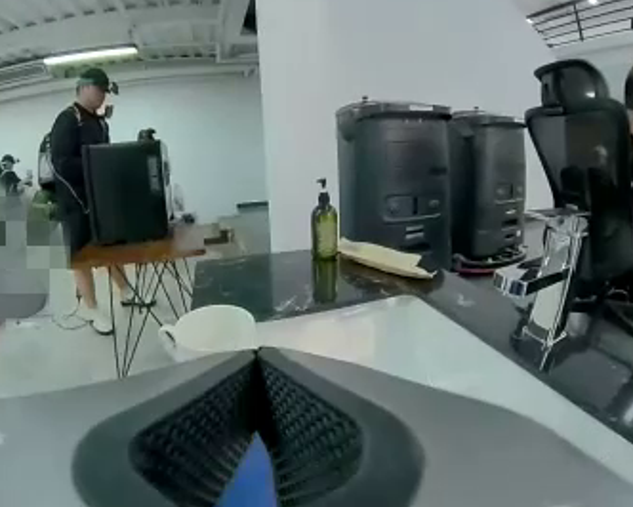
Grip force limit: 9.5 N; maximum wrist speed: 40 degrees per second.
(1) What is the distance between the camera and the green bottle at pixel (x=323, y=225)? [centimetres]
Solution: 63 centimetres
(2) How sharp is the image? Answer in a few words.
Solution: Somewhat soft and low-resolution.
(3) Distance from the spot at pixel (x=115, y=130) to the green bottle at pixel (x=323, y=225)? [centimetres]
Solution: 437 centimetres
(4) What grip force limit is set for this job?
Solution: The grip force limit is 9.5 N.
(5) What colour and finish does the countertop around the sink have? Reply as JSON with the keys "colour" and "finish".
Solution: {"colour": "black", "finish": "glossy"}
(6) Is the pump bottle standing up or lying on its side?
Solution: The pump bottle is standing upright.
